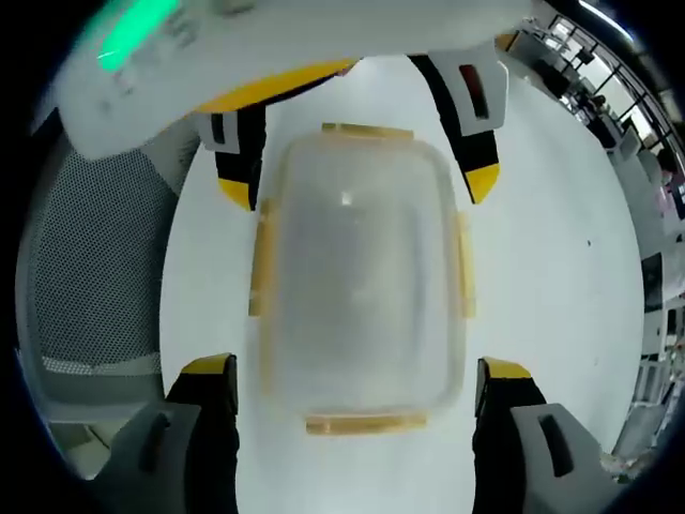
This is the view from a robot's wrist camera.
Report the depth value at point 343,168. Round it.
21 centimeters
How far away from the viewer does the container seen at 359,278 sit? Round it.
18 centimeters
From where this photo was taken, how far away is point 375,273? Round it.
18 centimeters
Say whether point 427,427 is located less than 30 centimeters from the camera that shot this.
yes
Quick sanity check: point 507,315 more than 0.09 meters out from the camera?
yes
